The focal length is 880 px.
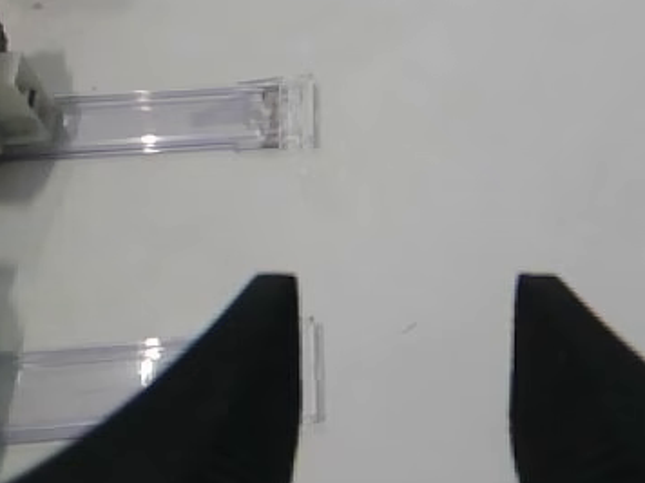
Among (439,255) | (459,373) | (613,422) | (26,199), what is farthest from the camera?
(26,199)

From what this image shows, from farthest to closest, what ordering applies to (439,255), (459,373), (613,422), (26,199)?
1. (26,199)
2. (439,255)
3. (459,373)
4. (613,422)

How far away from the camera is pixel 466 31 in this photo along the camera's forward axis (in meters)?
0.431

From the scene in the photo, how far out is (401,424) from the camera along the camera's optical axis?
1.083ft

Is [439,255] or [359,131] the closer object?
[439,255]

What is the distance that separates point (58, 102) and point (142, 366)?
0.472 feet

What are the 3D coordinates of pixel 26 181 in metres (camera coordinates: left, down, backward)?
(0.128, -0.027, -0.400)

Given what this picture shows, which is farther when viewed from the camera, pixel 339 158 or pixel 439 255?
pixel 339 158

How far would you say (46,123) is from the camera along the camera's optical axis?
407 mm

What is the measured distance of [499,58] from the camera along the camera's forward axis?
0.420 m

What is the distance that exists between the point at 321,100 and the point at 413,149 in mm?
52

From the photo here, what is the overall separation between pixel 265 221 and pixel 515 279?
108 mm

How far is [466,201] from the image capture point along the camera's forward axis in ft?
1.242

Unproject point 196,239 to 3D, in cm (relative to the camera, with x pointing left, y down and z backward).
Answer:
(5.2, -0.1, -37.8)

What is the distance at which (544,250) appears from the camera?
0.363m

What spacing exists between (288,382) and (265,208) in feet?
0.894

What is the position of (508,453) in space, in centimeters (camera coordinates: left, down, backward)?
(-6.7, 7.5, -32.2)

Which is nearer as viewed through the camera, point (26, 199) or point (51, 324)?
point (51, 324)

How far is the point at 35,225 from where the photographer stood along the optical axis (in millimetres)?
388

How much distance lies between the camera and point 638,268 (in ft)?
1.168

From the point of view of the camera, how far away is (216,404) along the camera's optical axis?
0.285 ft

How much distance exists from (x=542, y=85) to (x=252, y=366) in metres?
0.345

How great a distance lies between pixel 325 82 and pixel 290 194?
0.217ft
